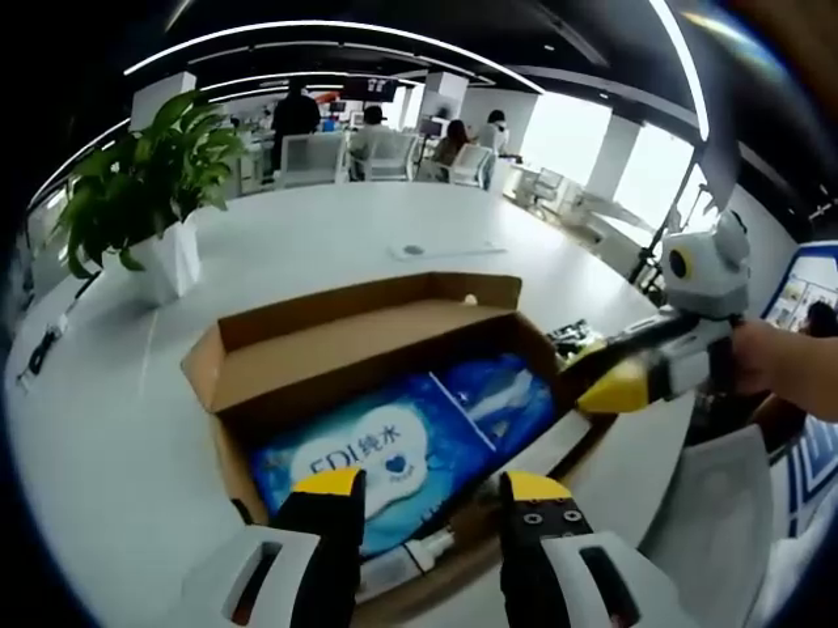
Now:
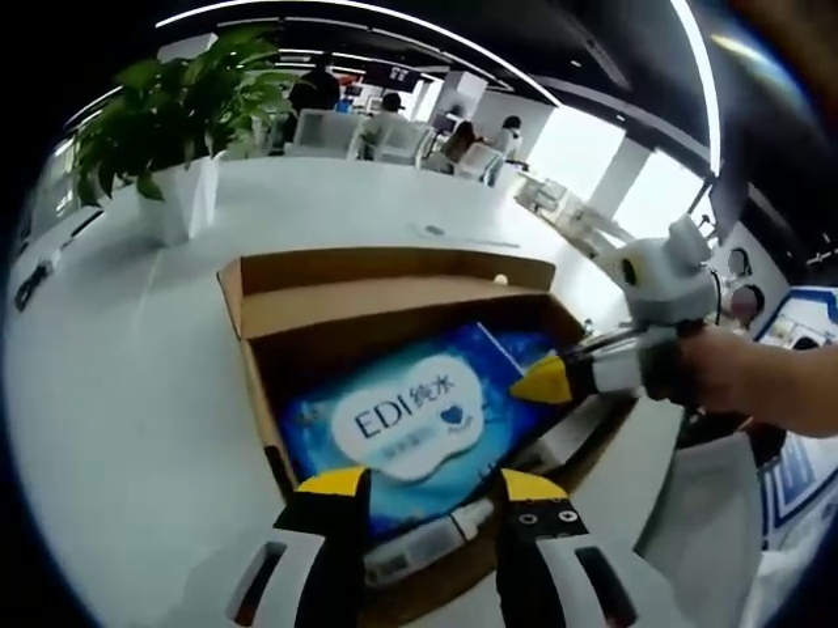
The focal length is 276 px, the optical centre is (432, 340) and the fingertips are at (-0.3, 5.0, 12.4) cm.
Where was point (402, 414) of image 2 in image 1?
[351, 462]
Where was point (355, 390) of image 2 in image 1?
[312, 439]
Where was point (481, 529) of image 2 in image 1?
[438, 560]
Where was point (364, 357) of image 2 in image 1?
[321, 408]
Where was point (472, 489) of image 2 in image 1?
[415, 530]
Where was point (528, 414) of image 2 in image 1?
[473, 458]
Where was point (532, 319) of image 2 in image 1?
[502, 340]
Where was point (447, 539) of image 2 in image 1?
[402, 571]
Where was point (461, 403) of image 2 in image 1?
[405, 453]
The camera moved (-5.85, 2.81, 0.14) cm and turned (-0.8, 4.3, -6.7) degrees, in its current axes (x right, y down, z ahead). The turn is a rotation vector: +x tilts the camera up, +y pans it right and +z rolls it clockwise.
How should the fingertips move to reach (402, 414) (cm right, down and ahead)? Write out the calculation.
In image 1: (351, 462)
Lens distortion: too large to triangulate
Depth ≈ 17.8 cm
Right of the camera = (x - centre x) * depth / focal length = (402 - 432) * 17.8 / 276 = -1.9 cm
Down from the camera = (y - centre y) * depth / focal length = (414 - 340) * 17.8 / 276 = 4.8 cm
Offset = (right, down, depth) - fingertips = (-1.9, 4.8, 17.8) - (-0.3, 5.0, 12.4) = (-1.6, -0.2, 5.4) cm
Between the fingers? no
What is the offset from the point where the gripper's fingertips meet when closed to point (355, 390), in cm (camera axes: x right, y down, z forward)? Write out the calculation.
In image 1: (312, 439)
Lens distortion: too large to triangulate
Depth ≈ 17.8 cm
Right of the camera ≈ -5.2 cm
Down from the camera ≈ 3.4 cm
Offset = (right, down, depth) - fingertips = (-5.2, 3.4, 17.8) - (-0.3, 5.0, 12.4) = (-4.9, -1.6, 5.4) cm
Between the fingers? no
